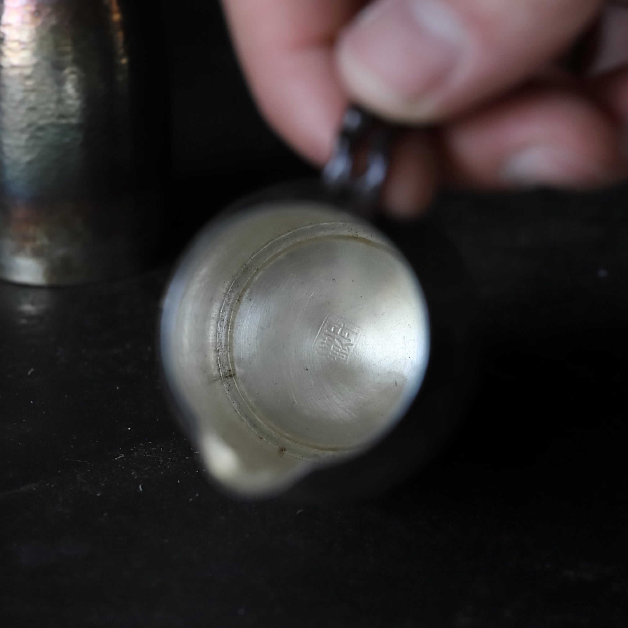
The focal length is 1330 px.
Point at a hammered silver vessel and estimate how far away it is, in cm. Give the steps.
Location: (316, 348)
Edges: (160, 328), (472, 369)
Apparent size = √((472 − 160)² + (369 − 328)²) = 315 px
Actual size ≈ 6.5 cm
Depth = focal length × actual size / apparent size = 1330 × 6.5 / 315 = 27.4 cm
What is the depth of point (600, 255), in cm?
38.0
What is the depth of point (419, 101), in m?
0.23
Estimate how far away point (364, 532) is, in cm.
26.1
